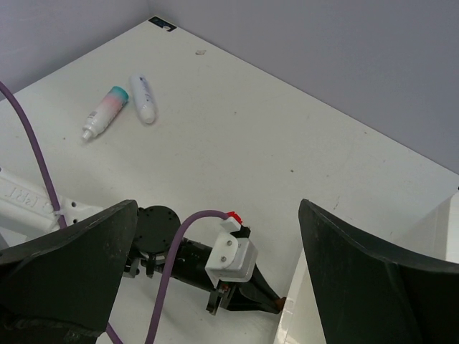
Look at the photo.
**Question:** I'm about to grab the white tube at (x=144, y=99). How wide is it, in centimetres? Number only.
**Answer:** 4.6

**Question:** What's the distance to the pink tube at (x=105, y=111) from the camera position, in centimetres? Number only.
**Answer:** 64.8

